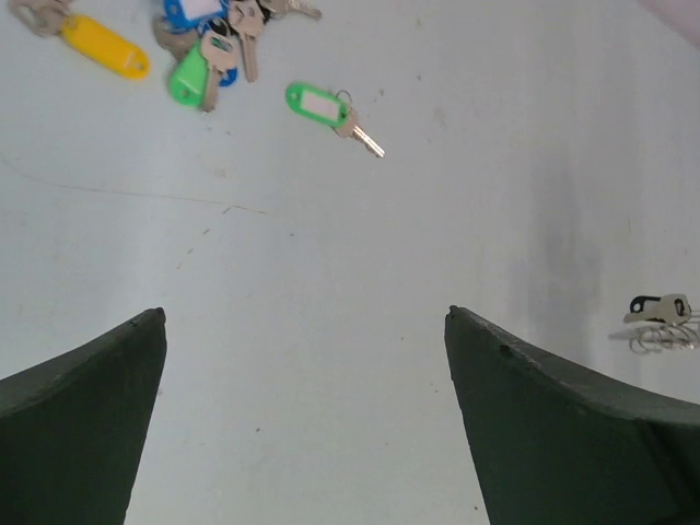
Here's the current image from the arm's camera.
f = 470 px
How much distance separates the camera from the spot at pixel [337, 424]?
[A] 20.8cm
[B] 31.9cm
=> B
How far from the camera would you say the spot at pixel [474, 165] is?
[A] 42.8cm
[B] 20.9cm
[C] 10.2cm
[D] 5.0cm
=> A
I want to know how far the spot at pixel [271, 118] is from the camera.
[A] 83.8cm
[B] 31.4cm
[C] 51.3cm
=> B
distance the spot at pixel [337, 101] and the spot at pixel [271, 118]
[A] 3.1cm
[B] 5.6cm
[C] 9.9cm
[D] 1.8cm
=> B
